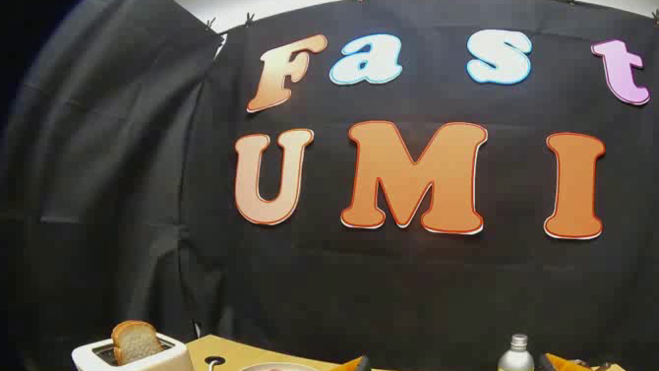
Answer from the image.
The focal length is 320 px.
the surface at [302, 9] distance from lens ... 118 centimeters
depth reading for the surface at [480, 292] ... 68 centimeters
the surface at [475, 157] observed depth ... 75 centimeters
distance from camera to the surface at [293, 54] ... 112 centimeters
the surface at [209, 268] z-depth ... 113 centimeters
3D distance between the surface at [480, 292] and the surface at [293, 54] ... 109 centimeters
